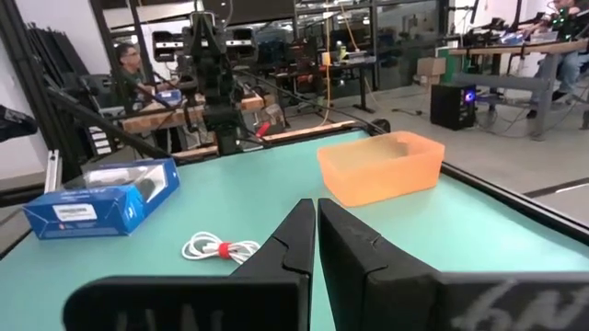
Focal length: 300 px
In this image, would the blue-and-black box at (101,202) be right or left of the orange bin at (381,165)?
Left
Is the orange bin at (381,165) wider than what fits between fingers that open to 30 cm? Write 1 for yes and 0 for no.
0
